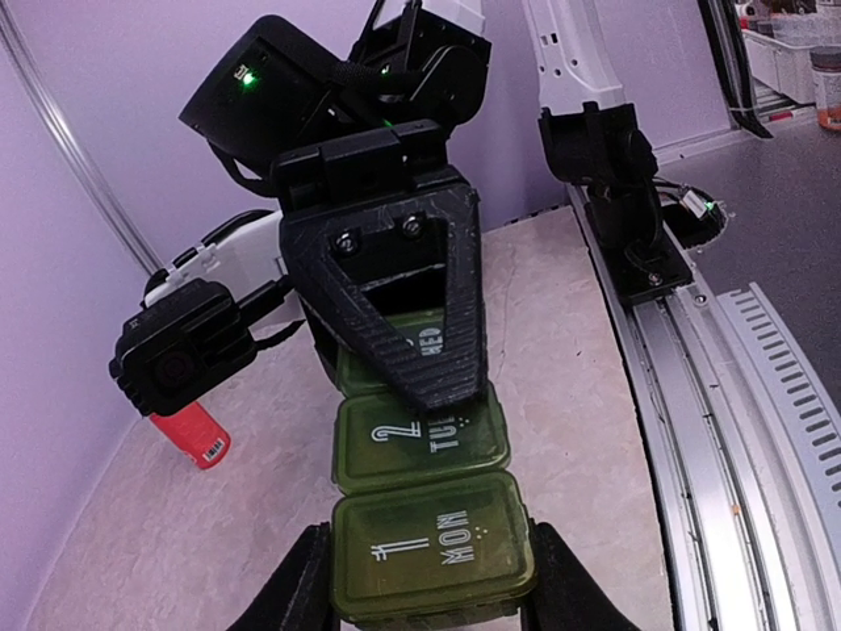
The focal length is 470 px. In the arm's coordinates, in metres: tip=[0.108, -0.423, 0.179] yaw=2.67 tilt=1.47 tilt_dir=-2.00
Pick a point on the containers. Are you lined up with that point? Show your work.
Containers: pixel (425, 519)
Spot straight below the gripper: (428, 545)
Gap right in the image ≈ 0.004 m
Gap up in the image ≈ 0.000 m
Image right, in the arm's axes = (cos(yaw), sin(yaw)) = (cos(2.67), sin(2.67)) = (-0.891, 0.454)
Image up, in the arm's axes = (-sin(yaw), cos(yaw)) = (-0.454, -0.891)
Move = gap right × image right + gap up × image up = 0.004 × (-0.891, 0.454) + 0.000 × (-0.454, -0.891) = (-0.004, 0.002) m
New position = tip + move = (0.108, -0.423) + (-0.004, 0.002) = (0.104, -0.421) m
Distance to move = √((-0.004)² + 0.002²) = 0.004 m
Lined up (within 0.02 m)? 0.004 < 0.02, so yes
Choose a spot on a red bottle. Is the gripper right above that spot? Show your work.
Red bottle: pixel (192, 435)
Spot straight below the gripper: (428, 545)
Gap right in the image ≈ -0.322 m
Gap up in the image ≈ 0.253 m
Image right, in the arm's axes = (cos(yaw), sin(yaw)) = (cos(2.67), sin(2.67)) = (-0.891, 0.454)
Image up, in the arm's axes = (-sin(yaw), cos(yaw)) = (-0.454, -0.891)
Move = gap right × image right + gap up × image up = -0.322 × (-0.891, 0.454) + 0.253 × (-0.454, -0.891) = (0.172, -0.372) m
New position = tip + move = (0.108, -0.423) + (0.172, -0.372) = (0.280, -0.795) m
Distance to move = √(0.172² + (-0.372)²) = 0.410 m
Lined up (within 0.02 m)? 0.410 ≥ 0.02, so no
